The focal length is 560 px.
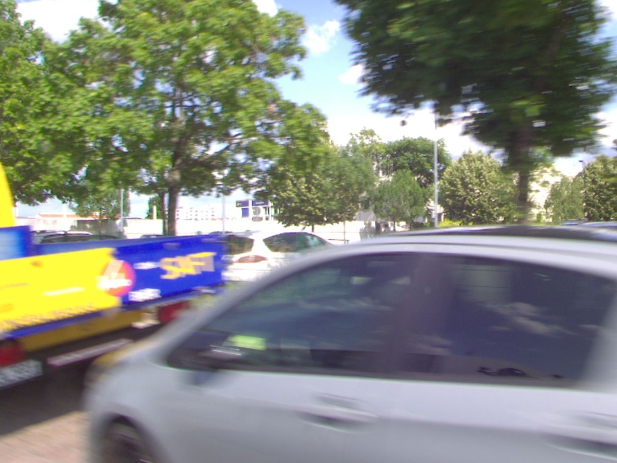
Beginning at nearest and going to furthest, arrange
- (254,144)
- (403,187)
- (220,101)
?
1. (220,101)
2. (254,144)
3. (403,187)

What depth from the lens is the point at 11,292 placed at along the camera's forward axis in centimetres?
415

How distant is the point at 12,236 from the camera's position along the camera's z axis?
789 cm

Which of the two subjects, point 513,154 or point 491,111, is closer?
point 491,111

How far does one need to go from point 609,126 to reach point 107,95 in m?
9.66

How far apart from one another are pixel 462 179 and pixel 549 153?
3921 centimetres

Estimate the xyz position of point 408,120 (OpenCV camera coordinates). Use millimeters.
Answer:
(1685, -1788, 9207)

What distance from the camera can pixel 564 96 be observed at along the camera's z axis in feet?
25.8

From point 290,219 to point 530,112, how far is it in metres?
29.0

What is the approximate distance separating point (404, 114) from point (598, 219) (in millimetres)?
49221

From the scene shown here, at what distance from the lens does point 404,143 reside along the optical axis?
54506mm

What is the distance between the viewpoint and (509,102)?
7300 millimetres

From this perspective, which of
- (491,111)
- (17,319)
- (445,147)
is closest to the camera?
(17,319)

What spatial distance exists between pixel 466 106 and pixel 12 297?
20.2 feet

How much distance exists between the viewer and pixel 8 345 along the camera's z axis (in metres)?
4.59

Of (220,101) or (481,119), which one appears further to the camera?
(220,101)

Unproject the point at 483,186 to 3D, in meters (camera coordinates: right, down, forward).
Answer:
(13.58, -3.35, 41.66)

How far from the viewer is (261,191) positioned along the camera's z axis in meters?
16.2

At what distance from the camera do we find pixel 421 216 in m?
51.9

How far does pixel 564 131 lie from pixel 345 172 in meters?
18.1

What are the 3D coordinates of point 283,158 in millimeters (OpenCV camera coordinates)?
(-551, -1624, 13126)

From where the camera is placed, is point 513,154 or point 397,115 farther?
point 397,115

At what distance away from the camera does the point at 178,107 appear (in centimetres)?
1462
